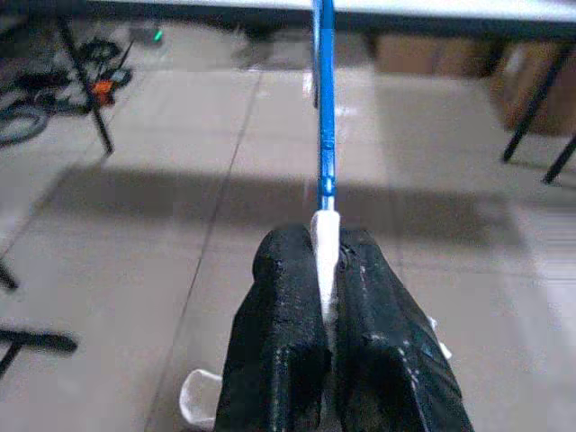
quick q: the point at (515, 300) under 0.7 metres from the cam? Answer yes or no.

no

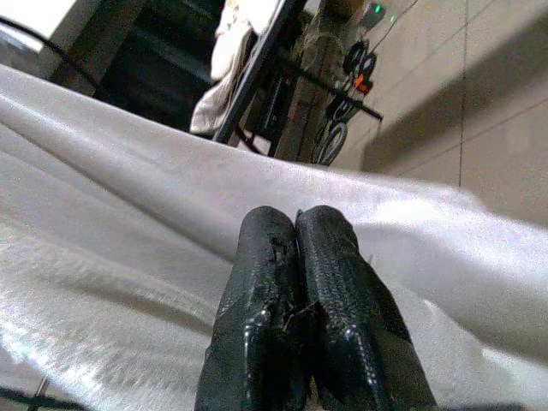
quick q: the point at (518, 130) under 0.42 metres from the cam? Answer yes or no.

no

